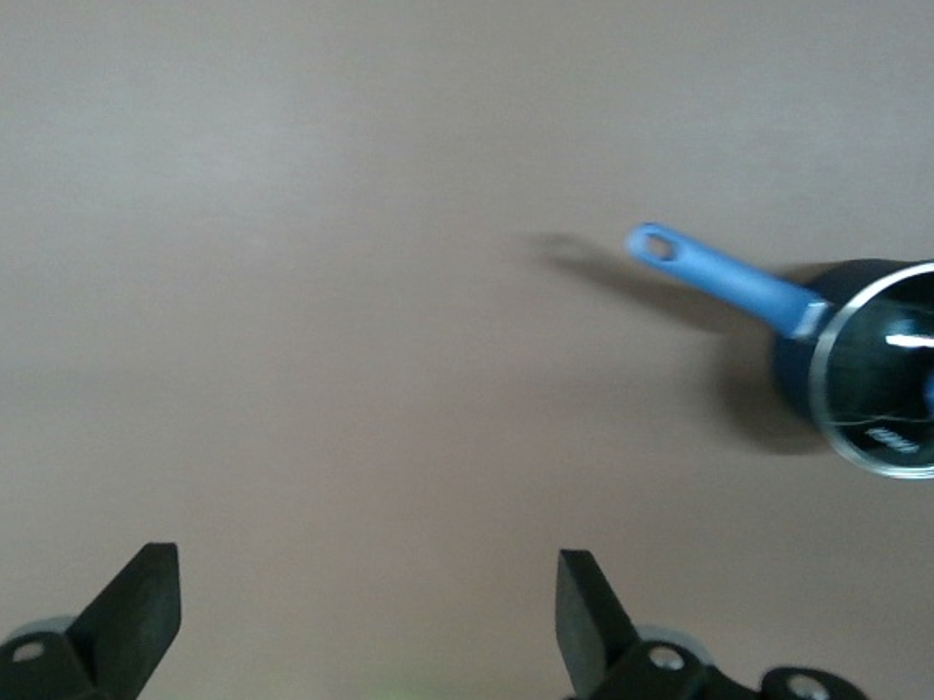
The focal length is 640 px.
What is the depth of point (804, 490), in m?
0.605
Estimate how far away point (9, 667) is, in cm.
10.3
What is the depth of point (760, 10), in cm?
52.2
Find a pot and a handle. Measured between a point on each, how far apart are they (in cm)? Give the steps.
Pot: pixel (870, 381), depth ≈ 55.4 cm
Handle: pixel (777, 302), depth ≈ 47.8 cm
Difference in the image plane ≈ 14.1 cm
Depth difference = 55.4 − 47.8 = 7.6 cm
Distance = √(difference in the image plane² + depth difference²) = √(14.1² + 7.6²) = 16.0 cm
